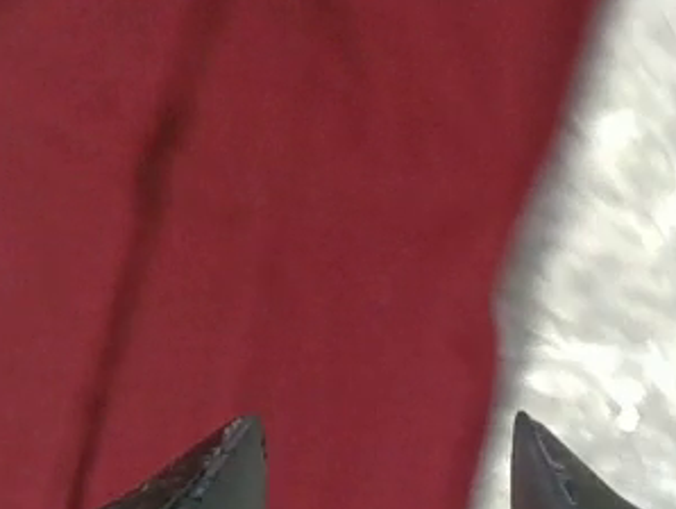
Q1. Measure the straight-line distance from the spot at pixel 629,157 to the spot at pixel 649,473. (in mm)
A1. Around 92 millimeters.

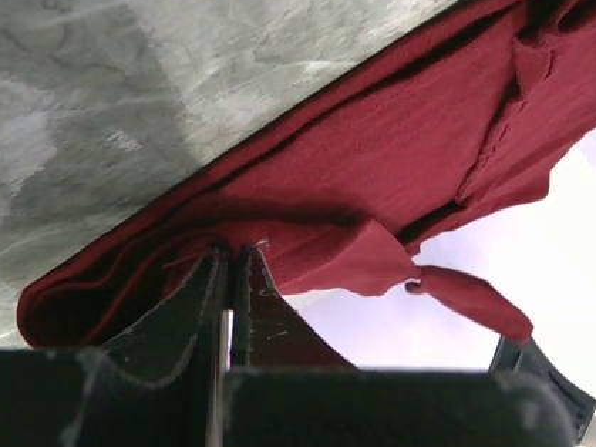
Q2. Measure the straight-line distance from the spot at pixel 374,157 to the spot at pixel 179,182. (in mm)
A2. Around 88 millimeters.

